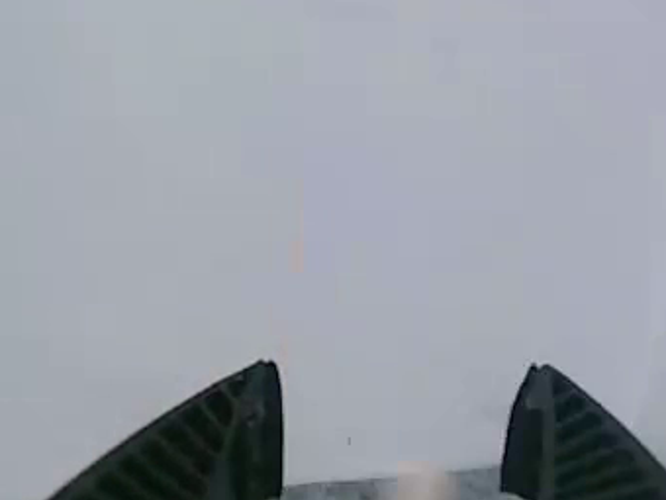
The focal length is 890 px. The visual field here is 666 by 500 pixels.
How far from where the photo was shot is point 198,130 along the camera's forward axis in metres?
0.373

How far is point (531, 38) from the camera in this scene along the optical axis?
0.404 m

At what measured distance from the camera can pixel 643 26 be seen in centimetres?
42.1

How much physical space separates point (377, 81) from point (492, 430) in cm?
22.5

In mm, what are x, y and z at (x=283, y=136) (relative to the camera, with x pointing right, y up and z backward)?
(-22, 50, -388)

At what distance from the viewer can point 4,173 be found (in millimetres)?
352

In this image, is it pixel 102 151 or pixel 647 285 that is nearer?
pixel 102 151

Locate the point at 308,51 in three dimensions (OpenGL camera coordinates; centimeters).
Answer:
(-1.0, 8.4, -37.3)

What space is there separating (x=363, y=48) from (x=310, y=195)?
0.071 metres

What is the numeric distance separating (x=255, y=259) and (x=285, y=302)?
0.029 meters

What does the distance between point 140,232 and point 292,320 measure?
0.297ft

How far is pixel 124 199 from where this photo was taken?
1.231 ft

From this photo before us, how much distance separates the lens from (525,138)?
43.0cm

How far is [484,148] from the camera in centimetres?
42.4

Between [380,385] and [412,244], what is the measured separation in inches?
3.22

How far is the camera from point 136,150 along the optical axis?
0.367 metres

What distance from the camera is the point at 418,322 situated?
0.461 m

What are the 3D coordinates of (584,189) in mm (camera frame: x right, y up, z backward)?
(129, 31, -458)

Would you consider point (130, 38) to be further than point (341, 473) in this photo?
No

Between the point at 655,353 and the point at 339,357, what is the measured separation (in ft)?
0.641
